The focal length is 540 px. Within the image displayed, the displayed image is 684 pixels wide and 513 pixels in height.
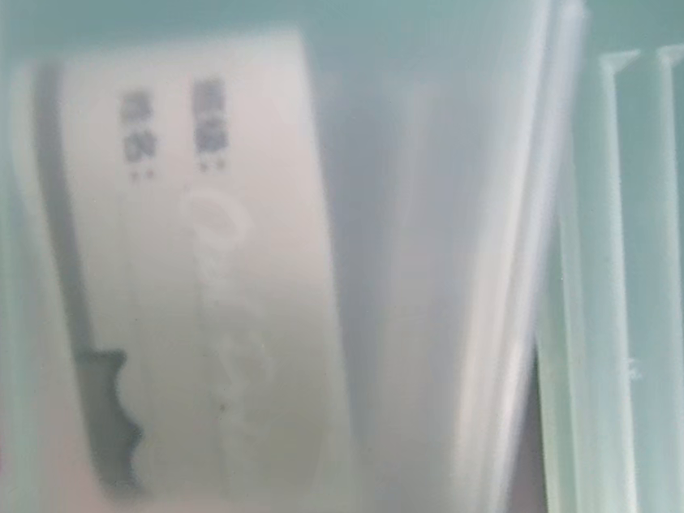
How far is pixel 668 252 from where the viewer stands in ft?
0.51

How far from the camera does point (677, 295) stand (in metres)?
0.16

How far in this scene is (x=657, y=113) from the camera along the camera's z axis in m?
0.15

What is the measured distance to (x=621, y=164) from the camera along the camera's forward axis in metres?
0.15

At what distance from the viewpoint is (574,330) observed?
153mm

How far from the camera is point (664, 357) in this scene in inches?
6.19

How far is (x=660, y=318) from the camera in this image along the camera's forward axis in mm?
156

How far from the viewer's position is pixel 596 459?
0.516 ft
